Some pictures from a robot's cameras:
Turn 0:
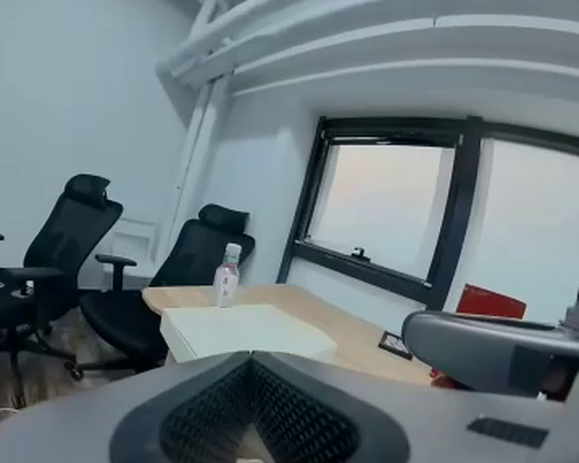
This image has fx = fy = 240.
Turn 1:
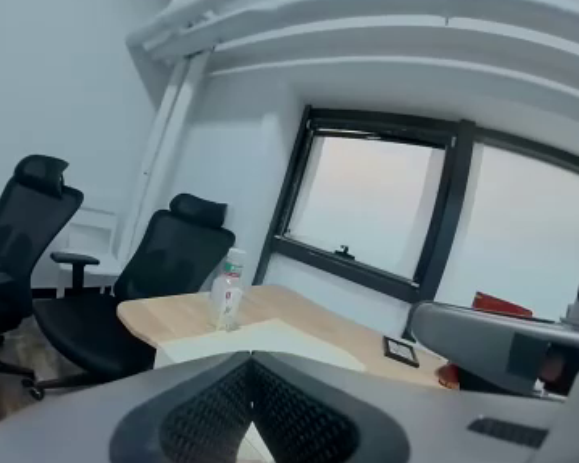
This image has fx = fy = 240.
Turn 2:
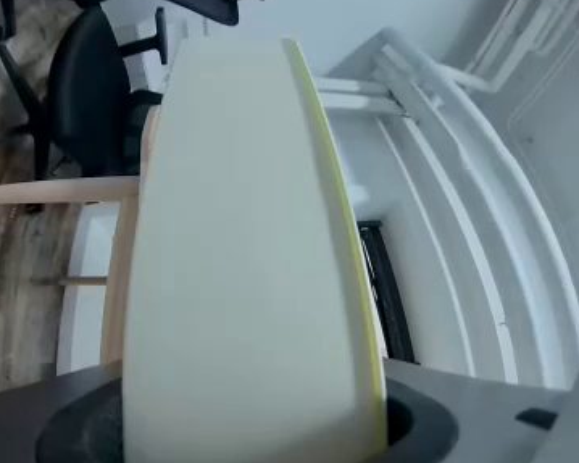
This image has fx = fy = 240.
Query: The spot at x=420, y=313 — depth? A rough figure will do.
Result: 51 inches
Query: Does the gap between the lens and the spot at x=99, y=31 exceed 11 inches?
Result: yes
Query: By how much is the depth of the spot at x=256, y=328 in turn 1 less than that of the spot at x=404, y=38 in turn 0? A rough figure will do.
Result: 19 inches
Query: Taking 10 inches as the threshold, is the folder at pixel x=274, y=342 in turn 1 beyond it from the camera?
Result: yes
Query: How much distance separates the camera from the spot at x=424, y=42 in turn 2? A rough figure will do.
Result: 62 inches
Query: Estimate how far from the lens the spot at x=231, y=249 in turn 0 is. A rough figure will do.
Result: 25 inches
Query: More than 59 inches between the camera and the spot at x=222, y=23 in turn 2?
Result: no
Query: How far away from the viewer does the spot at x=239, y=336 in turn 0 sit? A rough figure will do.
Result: 18 inches
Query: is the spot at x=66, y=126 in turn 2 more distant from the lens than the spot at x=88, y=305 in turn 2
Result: no
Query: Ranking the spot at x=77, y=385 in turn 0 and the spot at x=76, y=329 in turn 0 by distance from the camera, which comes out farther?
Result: the spot at x=76, y=329 in turn 0
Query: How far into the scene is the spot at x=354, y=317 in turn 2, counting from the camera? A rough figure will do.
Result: 3 inches
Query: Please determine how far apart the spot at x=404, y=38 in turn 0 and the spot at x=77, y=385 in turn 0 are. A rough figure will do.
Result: 94 inches
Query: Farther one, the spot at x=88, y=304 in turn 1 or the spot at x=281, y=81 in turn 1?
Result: the spot at x=281, y=81 in turn 1
